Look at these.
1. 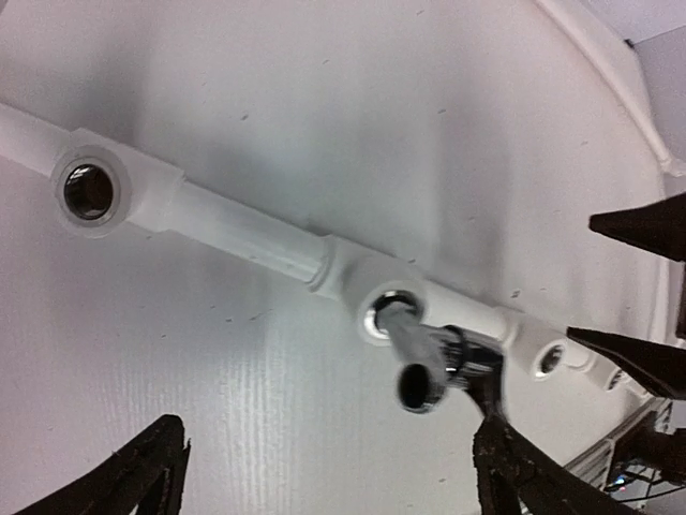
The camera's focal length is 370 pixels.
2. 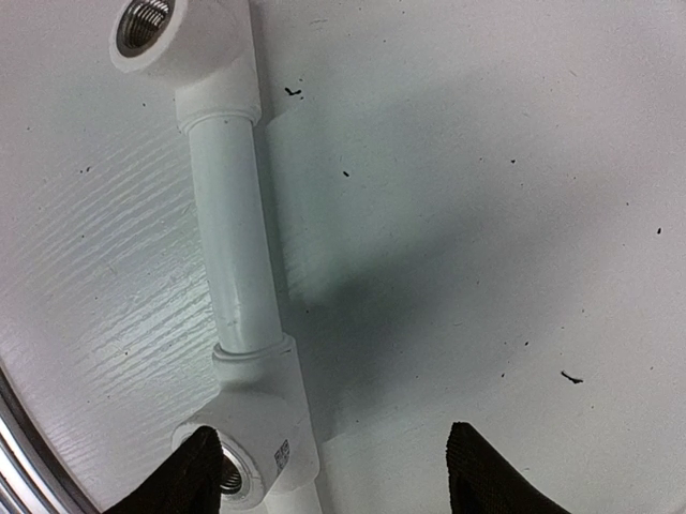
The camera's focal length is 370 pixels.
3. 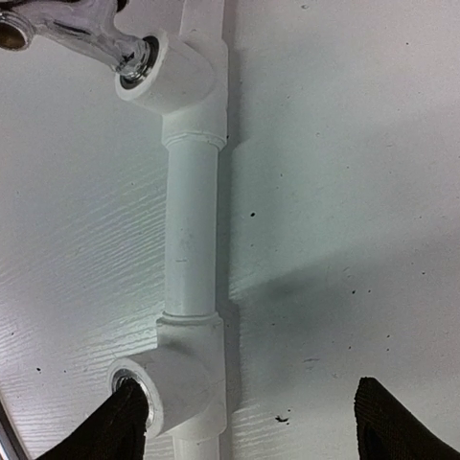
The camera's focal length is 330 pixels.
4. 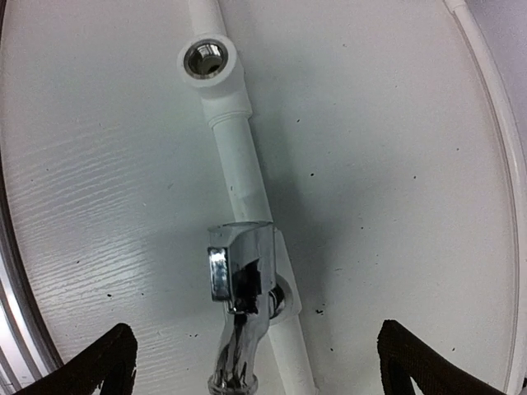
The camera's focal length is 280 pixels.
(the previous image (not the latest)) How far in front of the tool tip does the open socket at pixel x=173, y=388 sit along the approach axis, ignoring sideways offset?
Approx. 0.8 inches

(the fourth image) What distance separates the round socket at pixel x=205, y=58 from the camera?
Approx. 6.2 inches

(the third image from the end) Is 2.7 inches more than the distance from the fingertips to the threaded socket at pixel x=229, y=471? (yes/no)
Yes

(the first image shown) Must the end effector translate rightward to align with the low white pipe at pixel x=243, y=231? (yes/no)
No

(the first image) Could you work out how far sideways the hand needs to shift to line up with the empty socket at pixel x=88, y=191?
Left: 3.9 inches

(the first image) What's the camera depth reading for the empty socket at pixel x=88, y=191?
Approx. 4.8 inches

